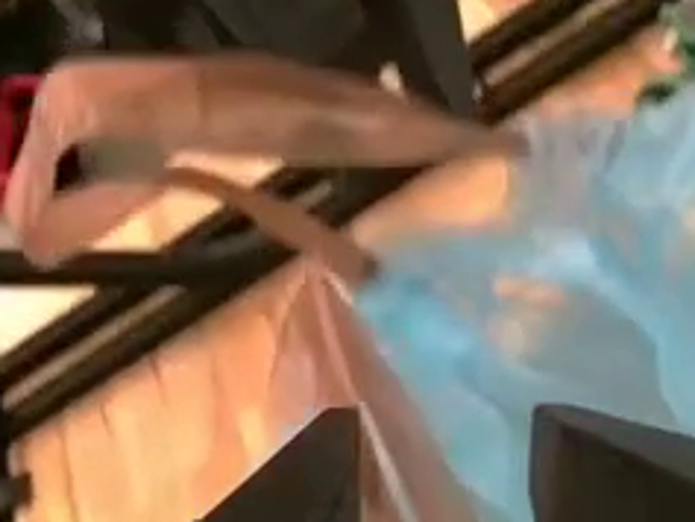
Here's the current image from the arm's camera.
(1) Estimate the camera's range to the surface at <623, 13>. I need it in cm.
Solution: About 66.5 centimetres
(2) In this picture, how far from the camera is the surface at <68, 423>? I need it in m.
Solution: About 0.709 metres
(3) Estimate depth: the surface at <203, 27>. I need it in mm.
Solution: About 201 millimetres
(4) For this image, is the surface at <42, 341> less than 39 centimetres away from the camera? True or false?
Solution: False
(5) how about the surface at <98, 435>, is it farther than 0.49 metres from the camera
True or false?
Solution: True
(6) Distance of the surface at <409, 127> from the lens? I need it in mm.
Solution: About 177 millimetres
